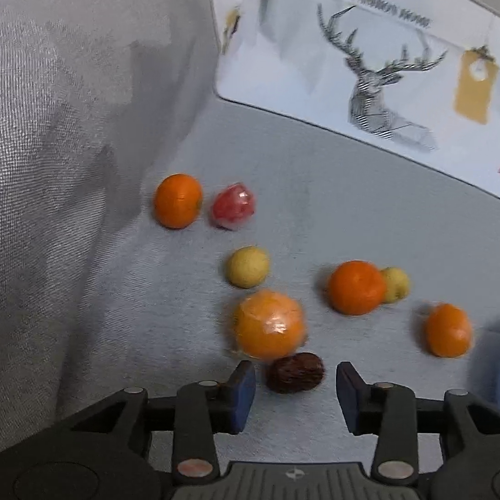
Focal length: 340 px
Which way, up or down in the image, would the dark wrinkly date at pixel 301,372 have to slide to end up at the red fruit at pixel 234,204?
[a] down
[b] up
[b]
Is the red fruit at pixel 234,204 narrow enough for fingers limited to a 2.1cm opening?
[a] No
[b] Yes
[a]
